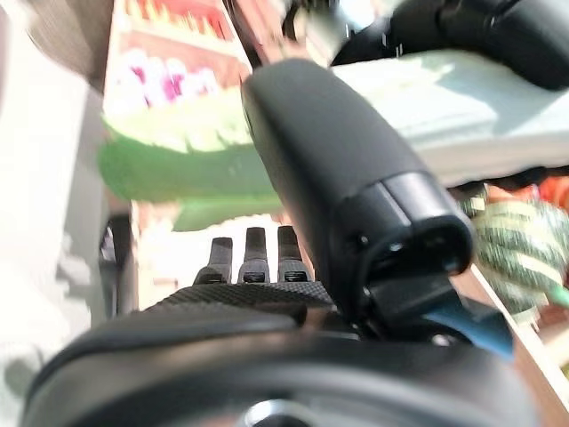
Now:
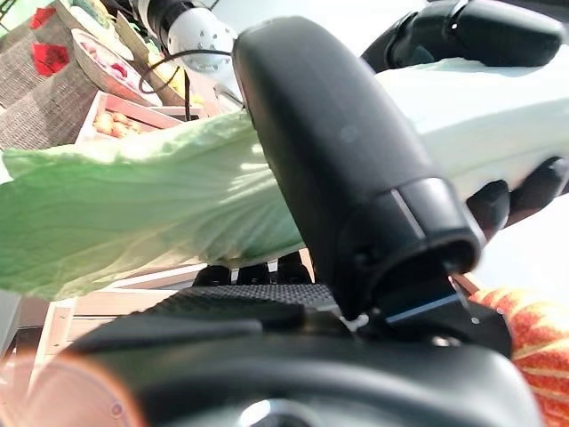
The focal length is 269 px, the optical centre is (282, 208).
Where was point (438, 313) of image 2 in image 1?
on the gripper
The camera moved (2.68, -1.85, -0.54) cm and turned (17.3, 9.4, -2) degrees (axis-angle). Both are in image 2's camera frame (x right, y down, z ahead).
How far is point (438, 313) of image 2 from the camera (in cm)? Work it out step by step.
Same point in image 1: it moves with the camera, so can't triangulate
Depth ≈ 5.8 cm
